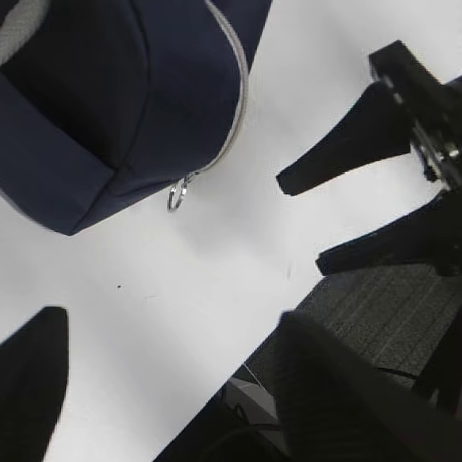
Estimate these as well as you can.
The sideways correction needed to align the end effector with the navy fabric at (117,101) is 22 millimetres to the left.
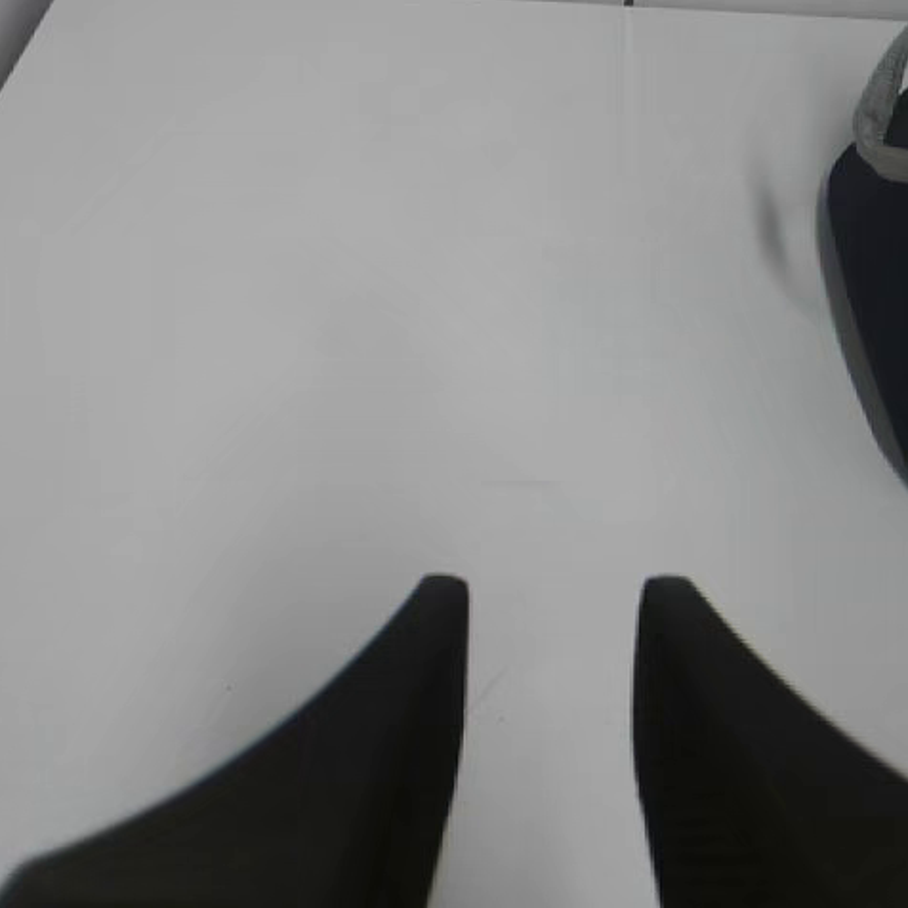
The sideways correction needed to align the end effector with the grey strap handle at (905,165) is 151 millimetres to the right.
